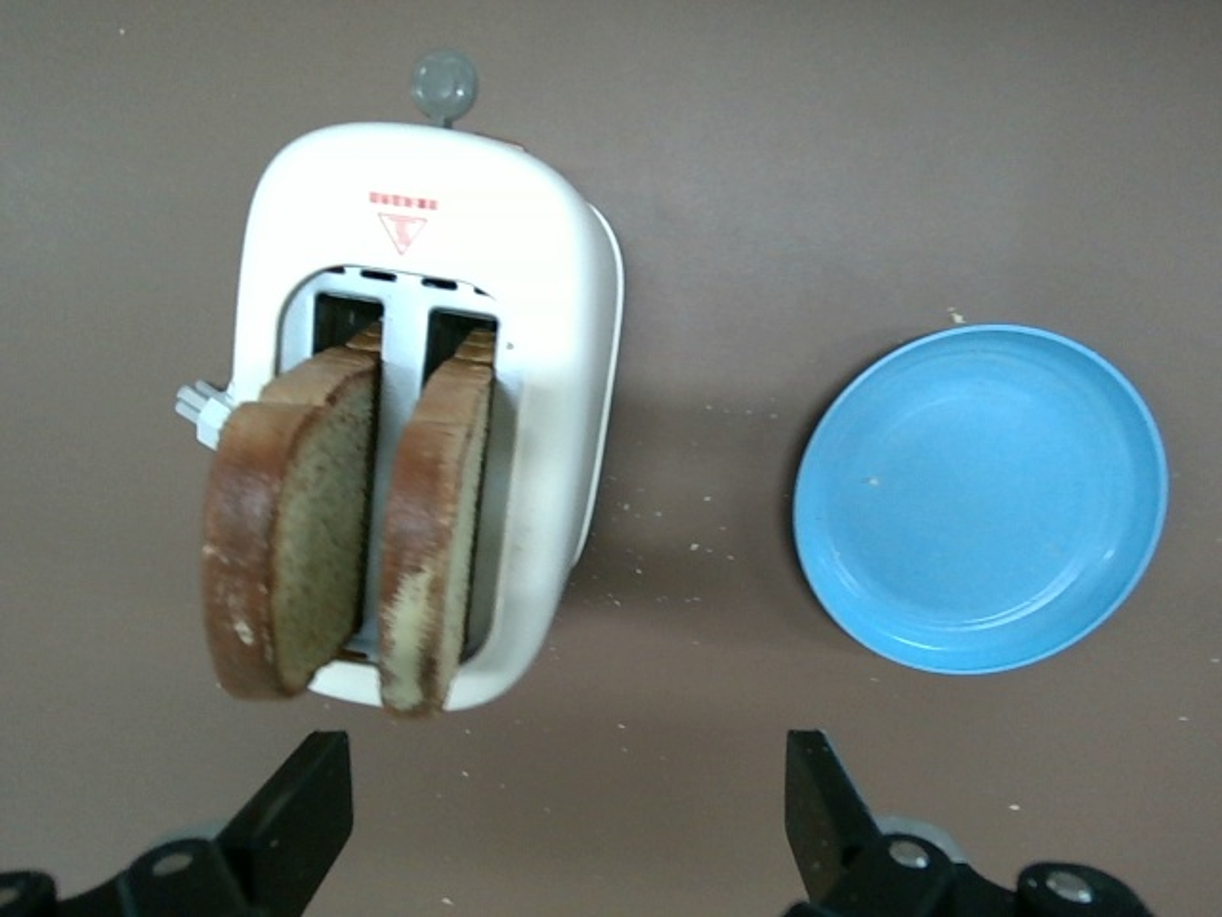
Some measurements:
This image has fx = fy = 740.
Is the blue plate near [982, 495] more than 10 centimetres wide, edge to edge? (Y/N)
Y
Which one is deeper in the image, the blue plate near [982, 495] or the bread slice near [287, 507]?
the blue plate
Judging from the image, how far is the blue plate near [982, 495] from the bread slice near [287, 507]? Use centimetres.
36.7 centimetres
